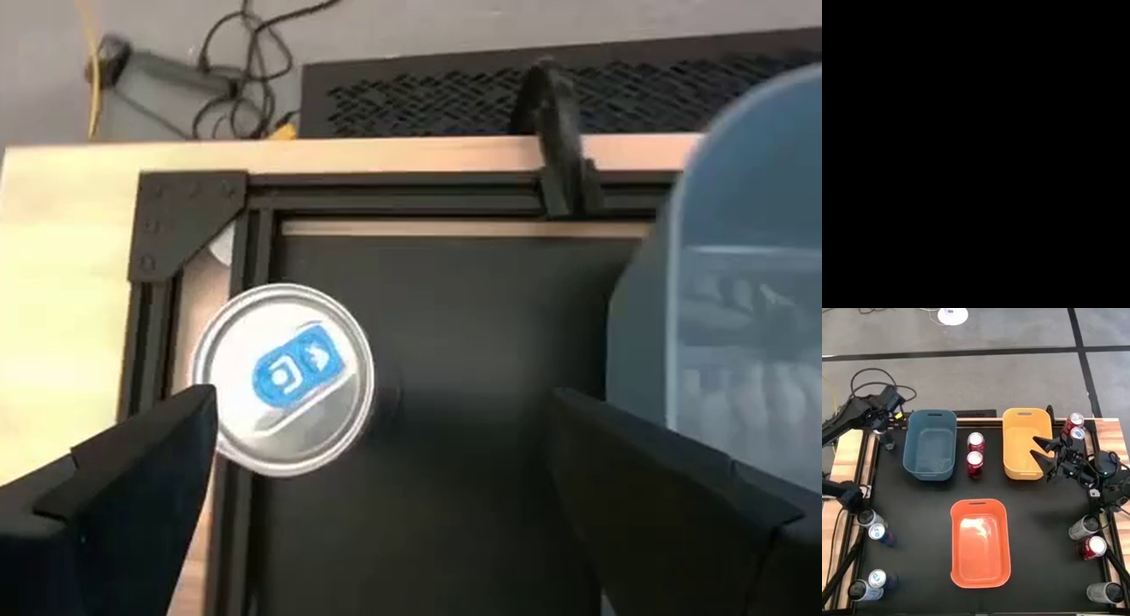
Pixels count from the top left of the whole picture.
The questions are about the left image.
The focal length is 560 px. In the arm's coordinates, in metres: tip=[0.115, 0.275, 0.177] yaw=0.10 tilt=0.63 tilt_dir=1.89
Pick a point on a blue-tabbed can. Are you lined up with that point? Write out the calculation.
Blue-tabbed can: pixel (284, 380)
Spot straight below the gripper: (406, 446)
Gap right in the image: about -0.030 m
Gap up in the image: about 0.014 m
Image right, in the arm's axes = (cos(yaw), sin(yaw)) = (cos(0.10), sin(0.10)) = (0.995, 0.100)
Image up, in the arm's axes = (-sin(yaw), cos(yaw)) = (-0.100, 0.995)
Move = gap right * image right + gap up * image up = -0.030 * (0.995, 0.100) + 0.014 * (-0.100, 0.995) = (-0.031, 0.011) m
Goal = tip + move = (0.115, 0.275) + (-0.031, 0.011) = (0.084, 0.286) m
Length of the move = sqrt((-0.031)^2 + 0.011^2) = 0.033 m
Lined up (within 0.02 m)? 0.033 >= 0.02, so no
